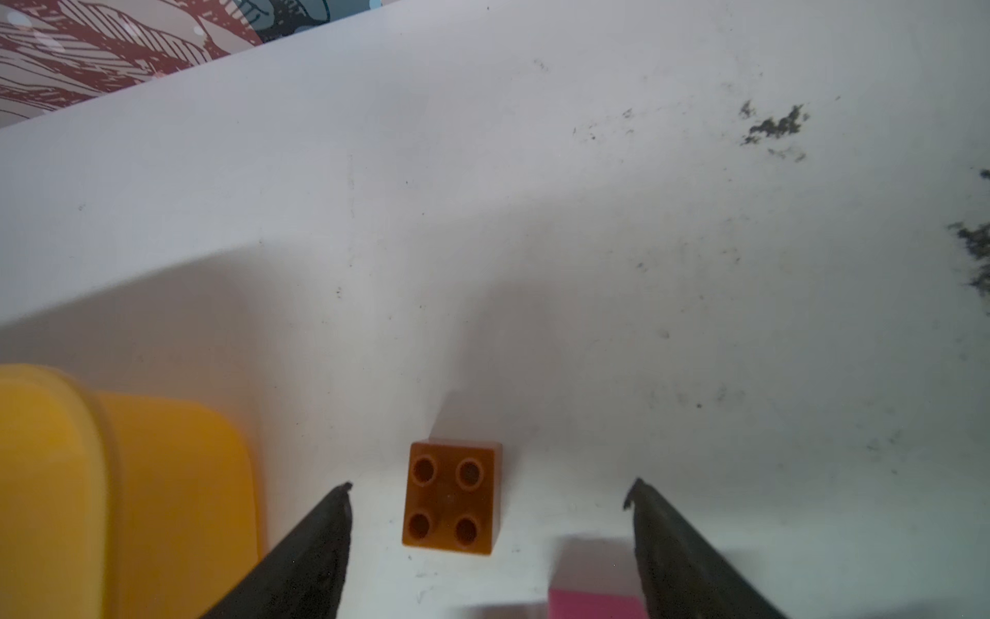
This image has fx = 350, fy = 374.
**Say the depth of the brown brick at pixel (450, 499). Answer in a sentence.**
The brown brick at pixel (450, 499) has a depth from the camera of 120 mm.

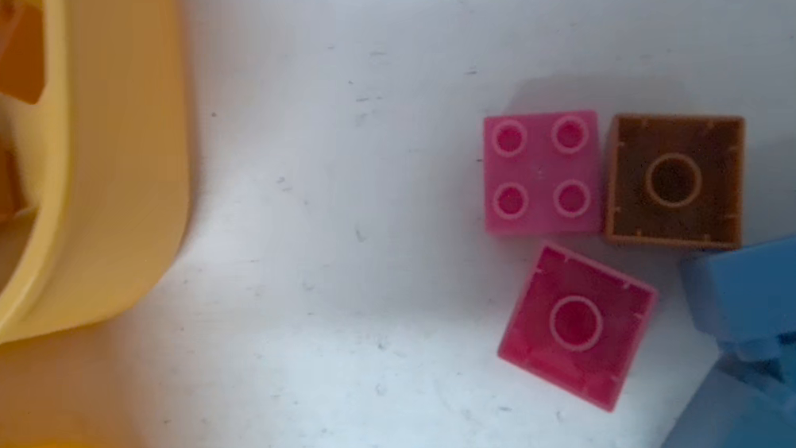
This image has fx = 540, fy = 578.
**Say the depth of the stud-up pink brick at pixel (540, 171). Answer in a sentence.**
The stud-up pink brick at pixel (540, 171) has a depth from the camera of 149 mm.

